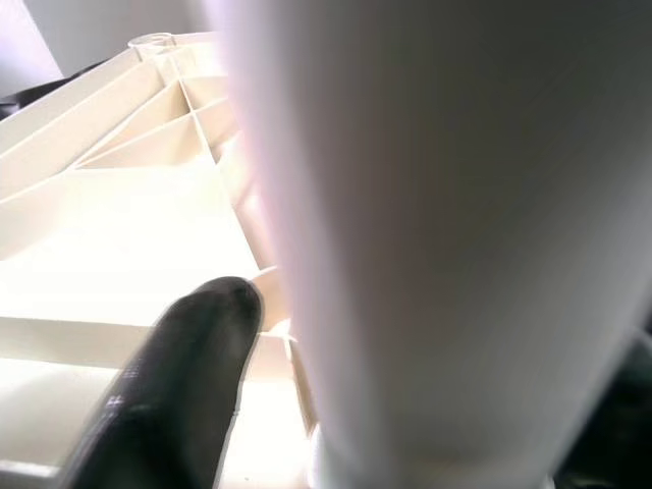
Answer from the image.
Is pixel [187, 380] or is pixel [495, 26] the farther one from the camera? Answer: Pixel [187, 380]
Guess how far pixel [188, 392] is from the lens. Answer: 6.2 centimetres
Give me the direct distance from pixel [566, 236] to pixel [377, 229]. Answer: 2.5 centimetres
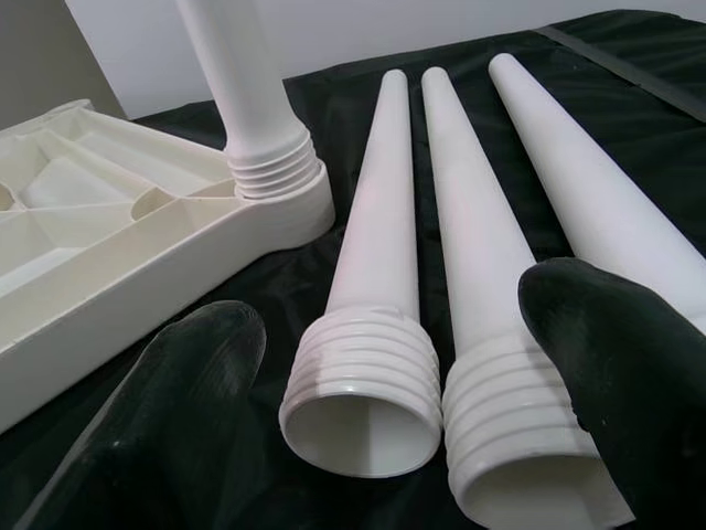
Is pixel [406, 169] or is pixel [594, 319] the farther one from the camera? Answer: Pixel [406, 169]
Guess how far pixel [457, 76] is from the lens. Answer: 38.9 centimetres
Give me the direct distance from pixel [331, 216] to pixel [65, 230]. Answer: 16.1 centimetres
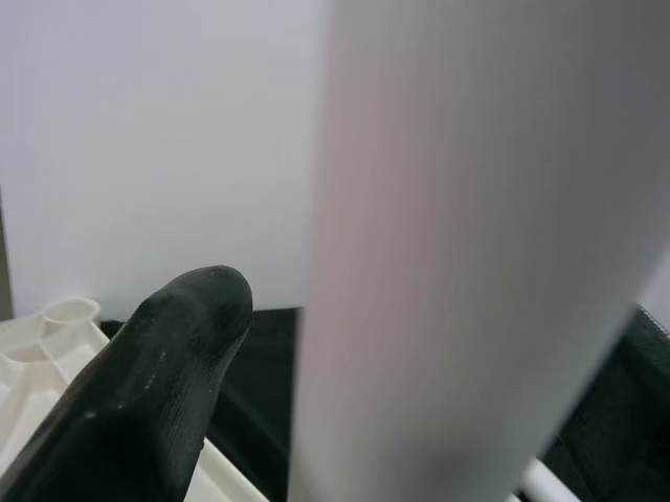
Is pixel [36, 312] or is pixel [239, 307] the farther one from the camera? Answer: Pixel [36, 312]
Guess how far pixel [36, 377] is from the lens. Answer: 39.4 centimetres
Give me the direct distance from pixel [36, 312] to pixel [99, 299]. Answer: 6.4 centimetres
